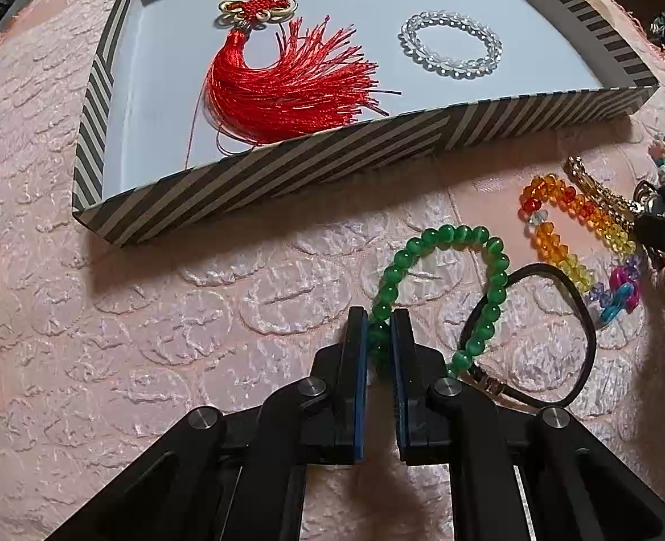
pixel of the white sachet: not visible
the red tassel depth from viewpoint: 155 millimeters
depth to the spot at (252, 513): 49 millimeters
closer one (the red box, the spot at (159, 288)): not in the image
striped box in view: 1
